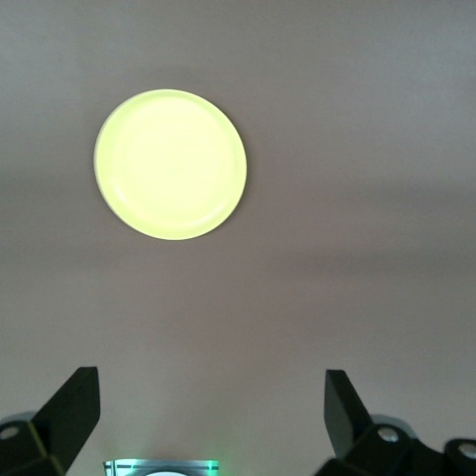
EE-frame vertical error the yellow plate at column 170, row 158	Up 0.124 m.
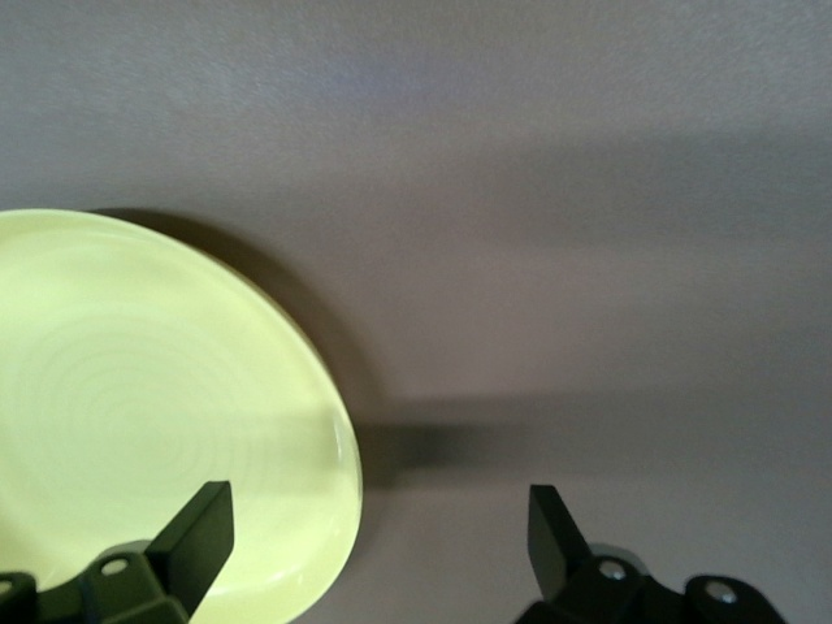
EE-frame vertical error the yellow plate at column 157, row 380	Up 0.033 m.
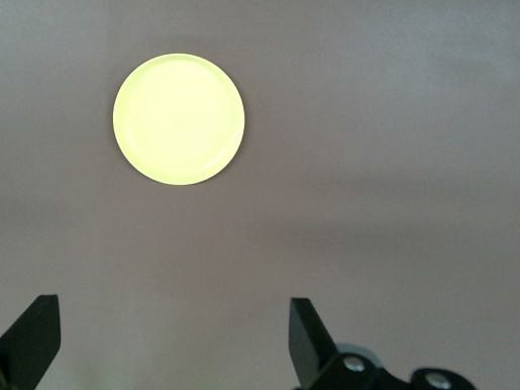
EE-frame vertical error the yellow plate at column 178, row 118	Up 0.080 m.
